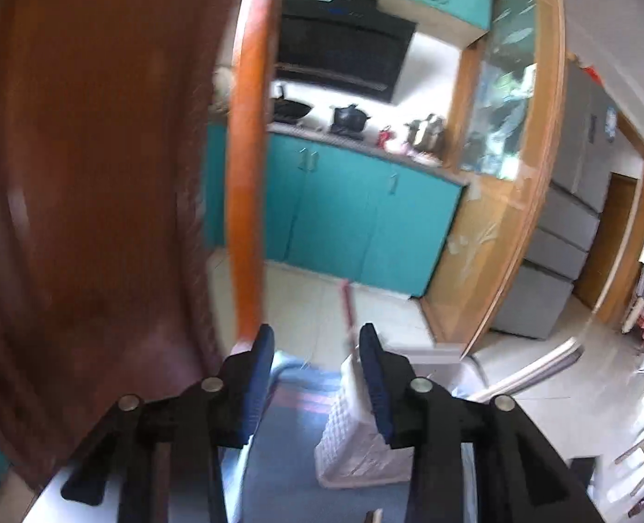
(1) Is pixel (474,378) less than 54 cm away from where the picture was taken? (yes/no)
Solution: Yes.
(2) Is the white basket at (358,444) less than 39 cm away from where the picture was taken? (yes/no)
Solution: Yes.
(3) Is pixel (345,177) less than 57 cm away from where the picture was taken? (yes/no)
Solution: No.
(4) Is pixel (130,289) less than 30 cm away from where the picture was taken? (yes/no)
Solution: Yes.
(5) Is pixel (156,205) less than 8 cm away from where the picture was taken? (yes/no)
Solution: No.
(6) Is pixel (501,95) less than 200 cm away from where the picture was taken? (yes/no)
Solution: Yes.
